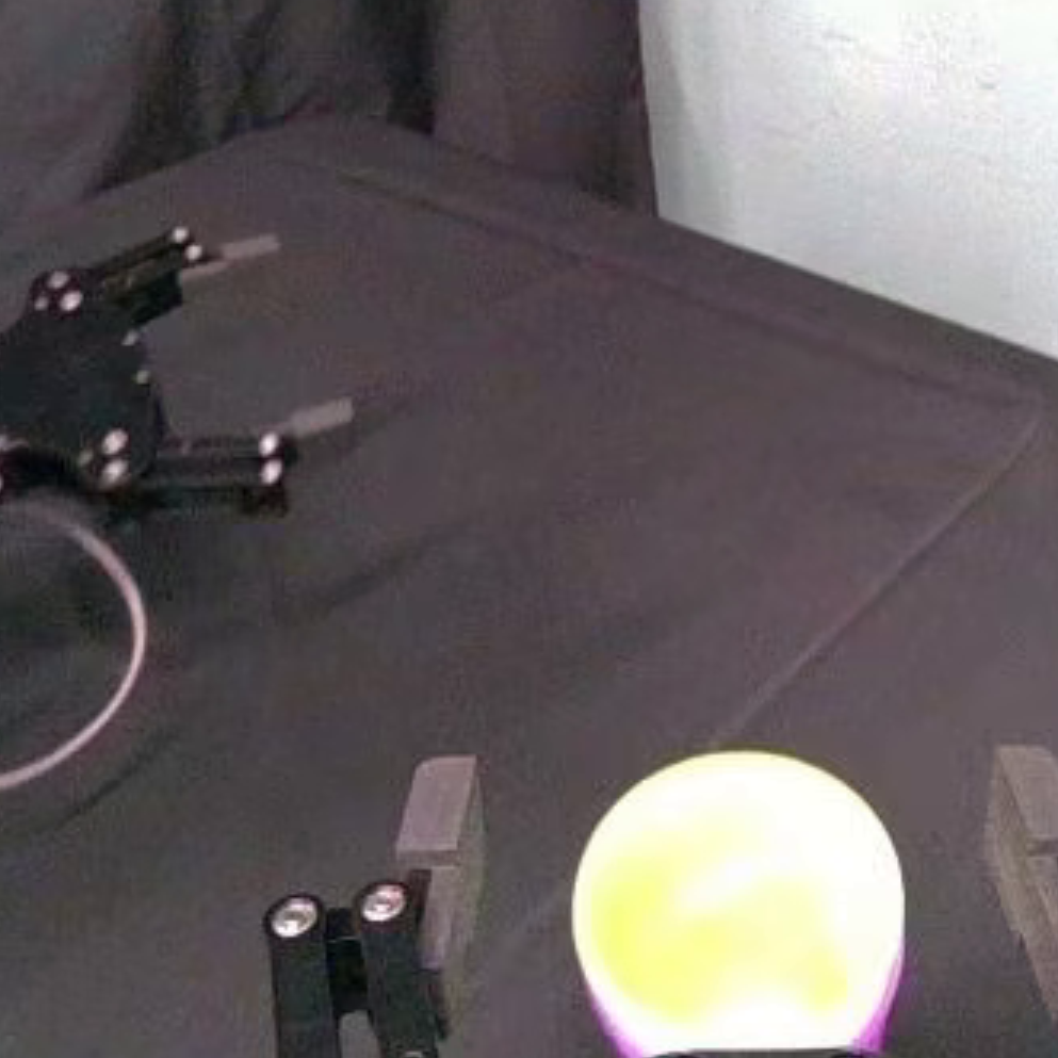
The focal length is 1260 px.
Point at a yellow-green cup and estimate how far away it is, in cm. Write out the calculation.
Position in the image: (739, 896)
Opposite edges: (572, 909), (901, 895)
Apparent size = sqrt((901 - 572)**2 + (909 - 895)**2) = 329 px
Physical size ~ 6.3 cm
Depth = focal length * physical size / apparent size = 1260 * 6.3 / 329 = 24.1 cm
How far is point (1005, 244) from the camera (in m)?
0.87
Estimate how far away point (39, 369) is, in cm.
36.7
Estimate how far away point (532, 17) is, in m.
0.88
